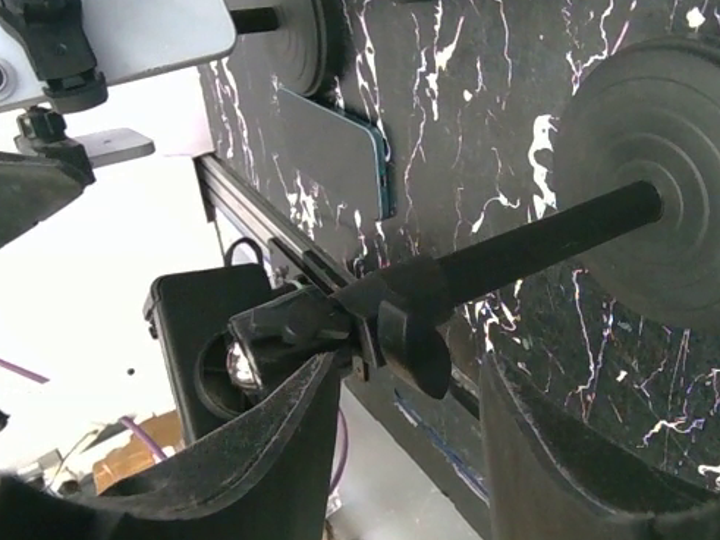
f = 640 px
Measure the gap from the fingertips to the phone at (157,24). (Unit: m) Digits only. -> 0.252
